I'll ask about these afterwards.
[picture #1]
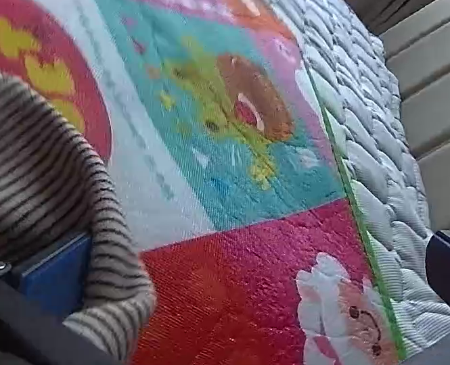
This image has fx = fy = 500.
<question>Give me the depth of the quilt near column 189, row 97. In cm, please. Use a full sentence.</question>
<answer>Seen from the camera, the quilt near column 189, row 97 lies at a depth of 33.7 cm.</answer>
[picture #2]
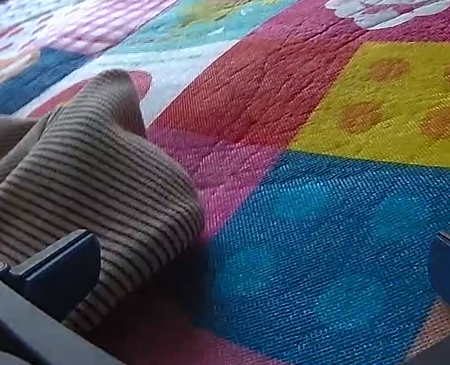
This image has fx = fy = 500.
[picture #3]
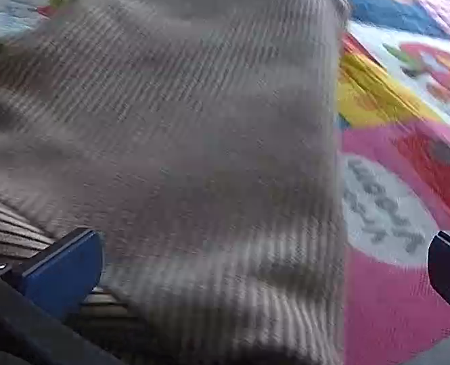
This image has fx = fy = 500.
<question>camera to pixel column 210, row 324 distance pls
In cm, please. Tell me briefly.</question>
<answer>Pixel column 210, row 324 sits 14.8 cm from the camera.</answer>
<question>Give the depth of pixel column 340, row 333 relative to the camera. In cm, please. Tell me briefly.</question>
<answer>The depth of pixel column 340, row 333 is 16.9 cm.</answer>
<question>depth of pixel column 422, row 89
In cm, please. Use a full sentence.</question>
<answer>Pixel column 422, row 89 lies at roughly 40.9 cm from the camera.</answer>
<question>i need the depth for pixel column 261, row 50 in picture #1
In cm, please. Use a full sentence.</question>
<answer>The range from the camera to pixel column 261, row 50 in picture #1 is 46.8 cm.</answer>
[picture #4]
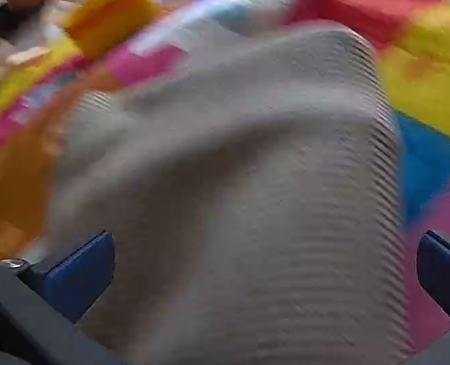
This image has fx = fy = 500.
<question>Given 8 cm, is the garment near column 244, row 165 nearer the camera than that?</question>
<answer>nope</answer>
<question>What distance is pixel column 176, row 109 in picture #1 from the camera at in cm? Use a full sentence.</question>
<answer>Relative to the camera, pixel column 176, row 109 in picture #1 sits at a depth of 31.5 cm.</answer>
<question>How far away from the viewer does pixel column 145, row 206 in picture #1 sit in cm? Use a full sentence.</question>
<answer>Along the camera's viewing axis, pixel column 145, row 206 in picture #1 is 24.1 cm out.</answer>
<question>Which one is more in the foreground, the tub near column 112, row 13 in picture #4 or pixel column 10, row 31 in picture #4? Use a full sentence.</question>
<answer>The tub near column 112, row 13 in picture #4 and pixel column 10, row 31 in picture #4 differ in depth, and the closer of them is the tub near column 112, row 13 in picture #4.</answer>
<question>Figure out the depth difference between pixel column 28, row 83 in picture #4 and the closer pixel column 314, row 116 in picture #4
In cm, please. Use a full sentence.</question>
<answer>Relative to pixel column 314, row 116 in picture #4, pixel column 28, row 83 in picture #4 is further back by 50.5 cm.</answer>
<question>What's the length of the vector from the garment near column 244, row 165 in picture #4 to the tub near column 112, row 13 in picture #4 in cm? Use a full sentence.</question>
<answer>A straight line from the garment near column 244, row 165 in picture #4 to the tub near column 112, row 13 in picture #4 would be 44.3 cm long.</answer>
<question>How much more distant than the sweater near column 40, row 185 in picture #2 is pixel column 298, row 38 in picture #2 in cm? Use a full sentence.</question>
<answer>The range offset of pixel column 298, row 38 in picture #2 beyond the sweater near column 40, row 185 in picture #2 is 14.9 cm.</answer>
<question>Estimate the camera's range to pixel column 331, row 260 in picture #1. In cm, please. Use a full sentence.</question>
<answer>The camera depth at pixel column 331, row 260 in picture #1 is 34.7 cm.</answer>
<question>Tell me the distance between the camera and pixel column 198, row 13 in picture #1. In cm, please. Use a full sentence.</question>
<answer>Pixel column 198, row 13 in picture #1 sits 42.3 cm from the camera.</answer>
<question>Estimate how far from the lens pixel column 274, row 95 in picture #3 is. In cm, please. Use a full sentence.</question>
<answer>The camera sees pixel column 274, row 95 in picture #3 at a depth of 24.4 cm.</answer>
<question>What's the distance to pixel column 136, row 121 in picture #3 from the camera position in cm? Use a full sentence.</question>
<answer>The camera's distance to pixel column 136, row 121 in picture #3 comes out to 21.8 cm.</answer>
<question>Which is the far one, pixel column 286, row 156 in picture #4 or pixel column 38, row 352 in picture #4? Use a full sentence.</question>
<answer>Of the pair pixel column 286, row 156 in picture #4 and pixel column 38, row 352 in picture #4, the one farther out is pixel column 286, row 156 in picture #4.</answer>
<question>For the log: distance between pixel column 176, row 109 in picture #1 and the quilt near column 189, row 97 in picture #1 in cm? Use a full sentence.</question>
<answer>Between pixel column 176, row 109 in picture #1 and the quilt near column 189, row 97 in picture #1, the distance is 2.6 cm.</answer>
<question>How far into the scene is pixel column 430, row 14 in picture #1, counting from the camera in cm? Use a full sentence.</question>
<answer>Seen from the camera, pixel column 430, row 14 in picture #1 lies at a depth of 105.5 cm.</answer>
